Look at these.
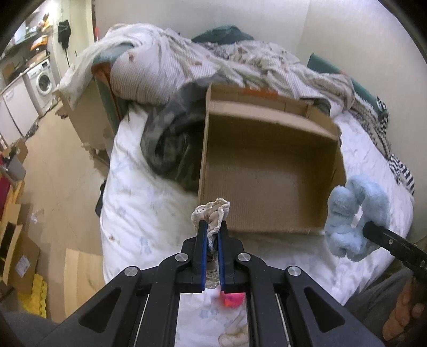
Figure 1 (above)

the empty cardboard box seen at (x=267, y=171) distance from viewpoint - 34.3 cm
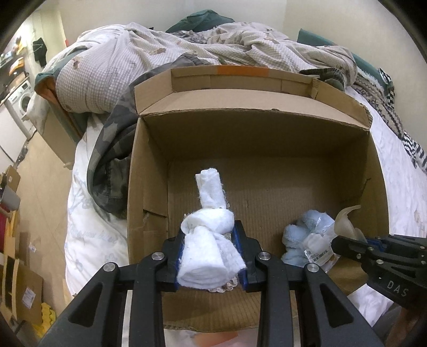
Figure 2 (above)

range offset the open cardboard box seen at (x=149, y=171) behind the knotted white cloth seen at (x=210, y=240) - 7.0 cm
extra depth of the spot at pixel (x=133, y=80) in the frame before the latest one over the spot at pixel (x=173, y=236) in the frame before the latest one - 9.2 cm
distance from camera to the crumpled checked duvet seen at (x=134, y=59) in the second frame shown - 30.5 cm
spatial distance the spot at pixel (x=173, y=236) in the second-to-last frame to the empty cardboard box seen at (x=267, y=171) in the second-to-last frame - 23.4 cm
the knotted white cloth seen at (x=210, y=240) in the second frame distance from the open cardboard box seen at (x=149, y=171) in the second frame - 10.2 cm
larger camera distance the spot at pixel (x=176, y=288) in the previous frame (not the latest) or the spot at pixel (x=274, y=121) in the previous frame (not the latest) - The spot at pixel (x=274, y=121) in the previous frame (not the latest)
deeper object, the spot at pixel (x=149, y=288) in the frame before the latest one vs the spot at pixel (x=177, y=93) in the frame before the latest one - The spot at pixel (x=177, y=93) in the frame before the latest one
